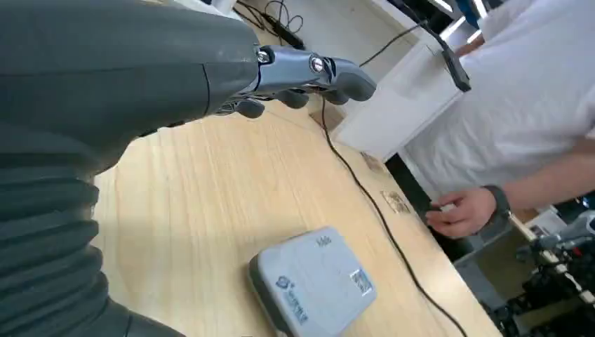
> What distance separates the surface at [339, 309] from the camera in centimeters? Answer in a sentence.
The depth is 26.1 centimetres.
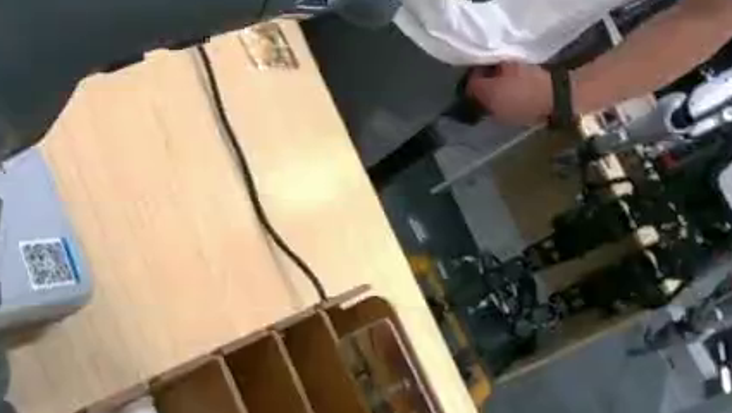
> What distance separates the surface at [412, 408] from the camera in centimeters? Answer in a sentence.
The depth is 31.5 centimetres.
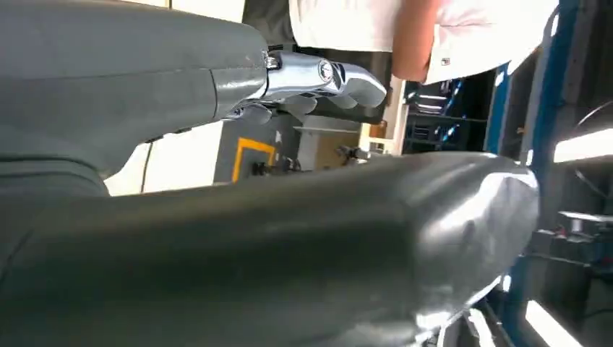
> What distance separates the surface at [416, 23] from the camera in centimeters? Answer in a sentence.
The depth is 76.7 centimetres.
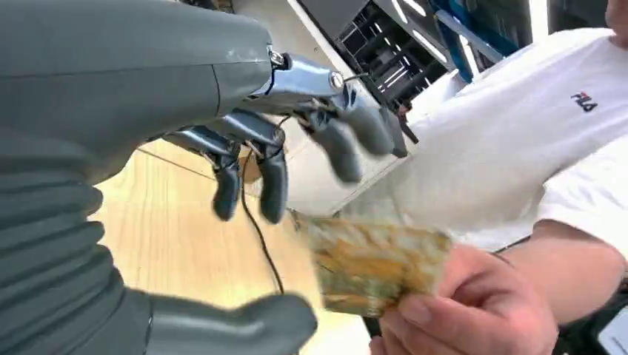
> What distance separates the surface at [332, 37] from the camera in centimeters? Answer in a sentence.
The depth is 54.0 centimetres.
